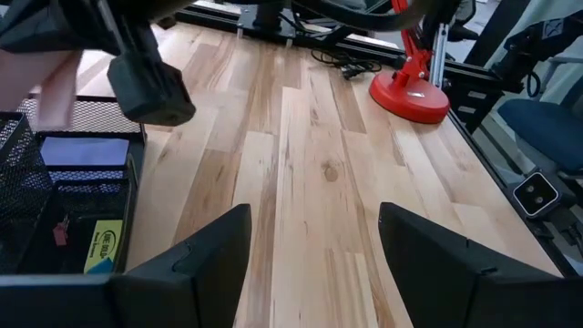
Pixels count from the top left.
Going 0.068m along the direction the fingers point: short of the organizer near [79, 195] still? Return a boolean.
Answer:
True
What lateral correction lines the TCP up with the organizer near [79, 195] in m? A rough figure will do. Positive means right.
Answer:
-0.19
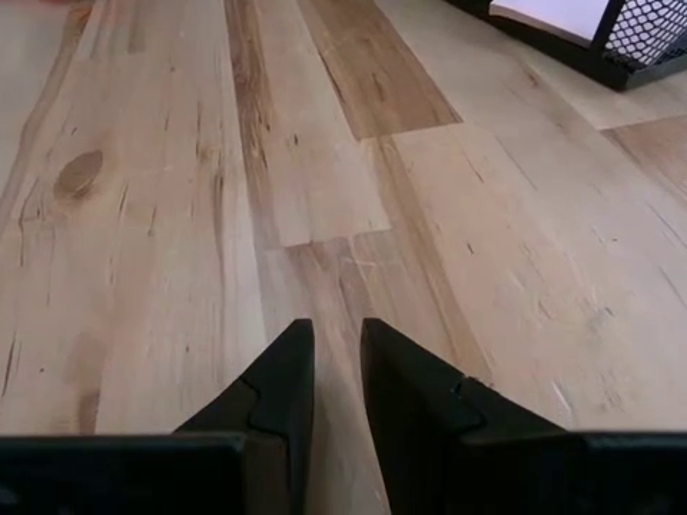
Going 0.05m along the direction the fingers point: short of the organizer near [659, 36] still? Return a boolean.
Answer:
True
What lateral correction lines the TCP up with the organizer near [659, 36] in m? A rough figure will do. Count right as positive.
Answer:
+0.13
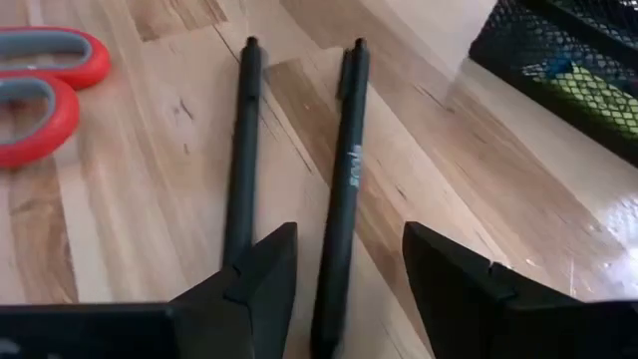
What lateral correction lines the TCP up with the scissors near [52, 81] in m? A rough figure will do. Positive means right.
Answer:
-0.11
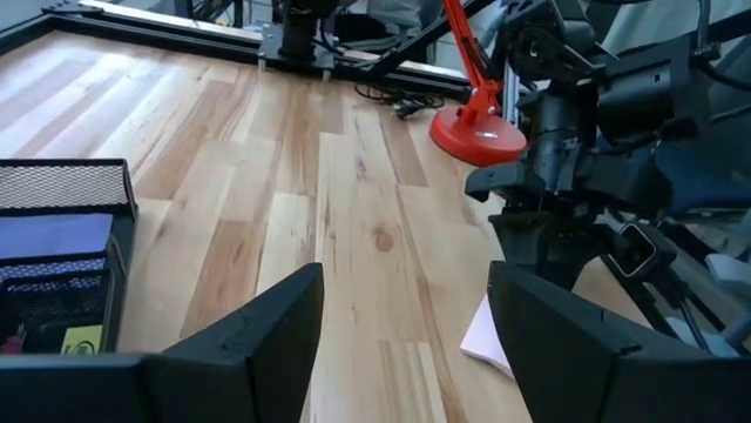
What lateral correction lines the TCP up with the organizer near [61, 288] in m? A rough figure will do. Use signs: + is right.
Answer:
-0.21
